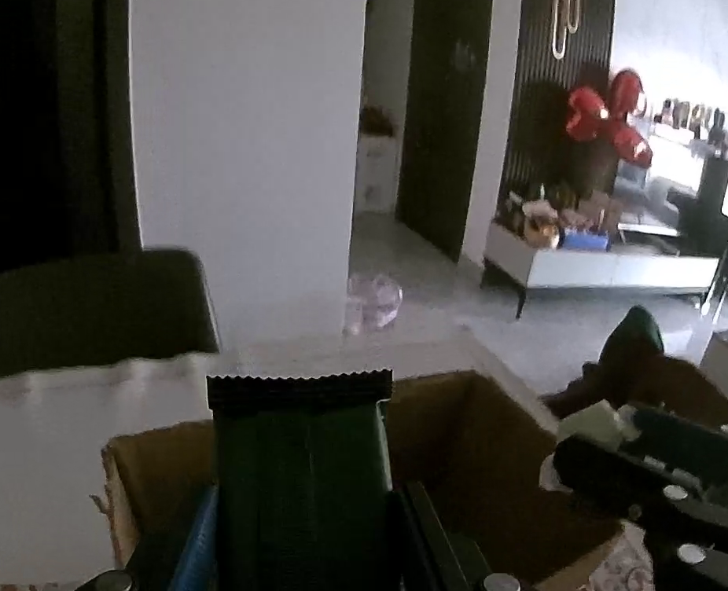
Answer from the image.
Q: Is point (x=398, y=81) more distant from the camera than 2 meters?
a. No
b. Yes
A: b
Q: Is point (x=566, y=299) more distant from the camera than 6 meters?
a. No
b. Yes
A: a
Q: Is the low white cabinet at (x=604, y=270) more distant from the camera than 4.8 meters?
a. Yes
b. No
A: b
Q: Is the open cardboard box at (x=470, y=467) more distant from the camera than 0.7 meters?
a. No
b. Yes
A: a
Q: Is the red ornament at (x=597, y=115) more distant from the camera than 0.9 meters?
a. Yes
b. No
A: a
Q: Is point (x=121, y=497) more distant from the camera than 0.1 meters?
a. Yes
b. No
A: a
